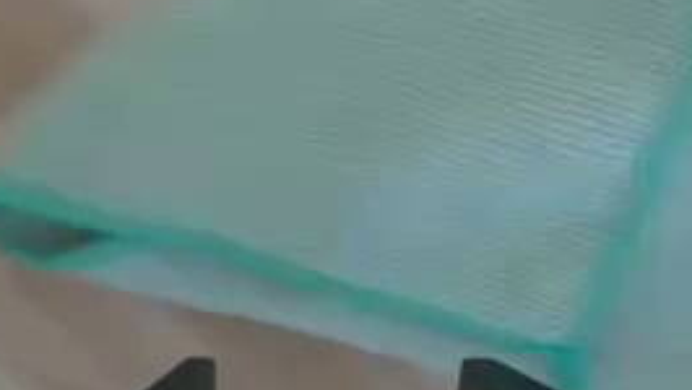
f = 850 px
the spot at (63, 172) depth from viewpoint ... 21.7 cm.
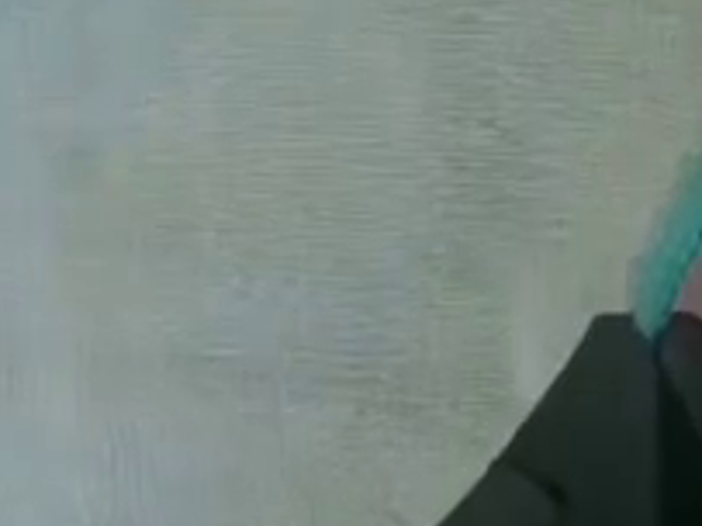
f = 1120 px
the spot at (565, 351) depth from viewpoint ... 14.3 cm.
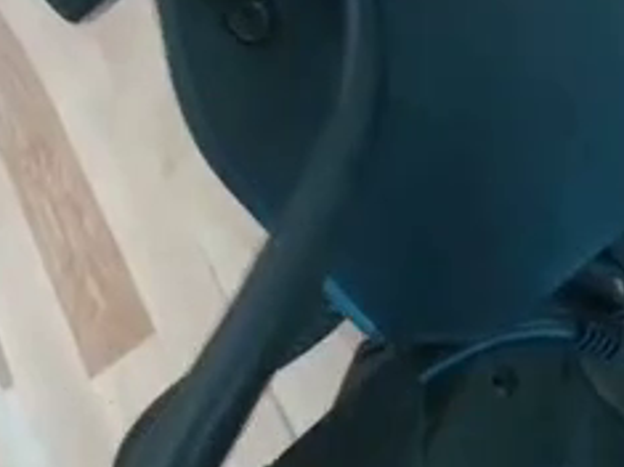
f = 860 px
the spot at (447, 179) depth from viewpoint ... 10.6 cm.
